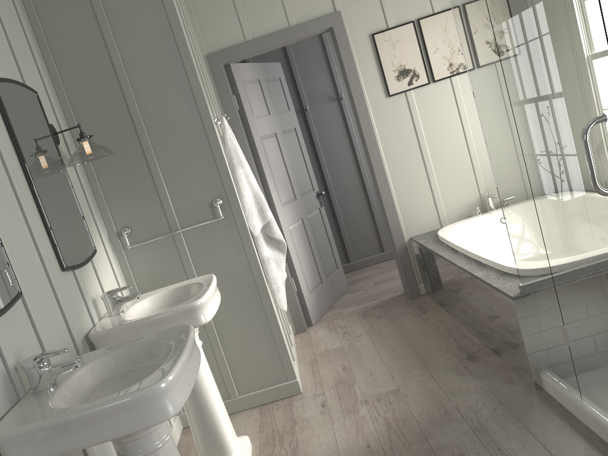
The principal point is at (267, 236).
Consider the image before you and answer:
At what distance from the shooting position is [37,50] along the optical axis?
2.75 m

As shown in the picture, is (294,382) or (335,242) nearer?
(294,382)

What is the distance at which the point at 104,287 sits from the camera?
8.58 ft

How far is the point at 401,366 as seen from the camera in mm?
3036

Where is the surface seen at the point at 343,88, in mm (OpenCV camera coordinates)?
(743, -1435, 5105)

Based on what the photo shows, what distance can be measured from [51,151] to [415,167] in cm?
257

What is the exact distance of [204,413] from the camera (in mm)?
2479

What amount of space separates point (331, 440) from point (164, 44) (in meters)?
2.20

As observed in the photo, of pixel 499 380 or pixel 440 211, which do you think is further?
pixel 440 211

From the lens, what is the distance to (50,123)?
263 centimetres

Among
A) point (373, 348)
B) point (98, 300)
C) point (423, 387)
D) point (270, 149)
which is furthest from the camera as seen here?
point (270, 149)

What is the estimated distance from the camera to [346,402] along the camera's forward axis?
9.29ft

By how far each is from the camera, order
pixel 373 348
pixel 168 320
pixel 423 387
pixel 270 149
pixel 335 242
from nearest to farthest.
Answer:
1. pixel 168 320
2. pixel 423 387
3. pixel 373 348
4. pixel 270 149
5. pixel 335 242

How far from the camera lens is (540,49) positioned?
1629 millimetres

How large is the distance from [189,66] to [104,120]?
1.81 feet

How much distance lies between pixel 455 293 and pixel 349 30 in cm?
199

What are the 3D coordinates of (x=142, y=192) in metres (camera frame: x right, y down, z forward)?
(-0.70, -0.25, 2.93)

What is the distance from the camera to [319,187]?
207 inches

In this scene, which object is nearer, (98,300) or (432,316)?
(98,300)

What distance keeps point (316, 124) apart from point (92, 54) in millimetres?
2745

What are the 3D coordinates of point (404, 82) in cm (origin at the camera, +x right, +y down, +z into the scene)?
(100, -112, 381)

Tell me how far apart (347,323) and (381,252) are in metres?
1.56

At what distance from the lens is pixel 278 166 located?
416 centimetres
